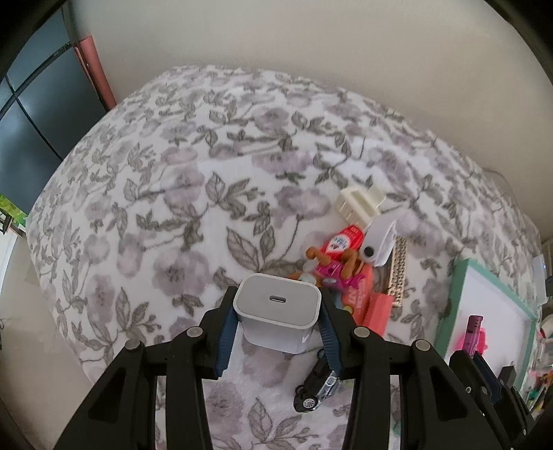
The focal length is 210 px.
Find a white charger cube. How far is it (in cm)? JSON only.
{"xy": [277, 312], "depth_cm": 9.5}
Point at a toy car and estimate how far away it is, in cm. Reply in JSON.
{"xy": [316, 388], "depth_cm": 14.9}
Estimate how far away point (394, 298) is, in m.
0.192
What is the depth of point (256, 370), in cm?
18.1
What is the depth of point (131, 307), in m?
0.203
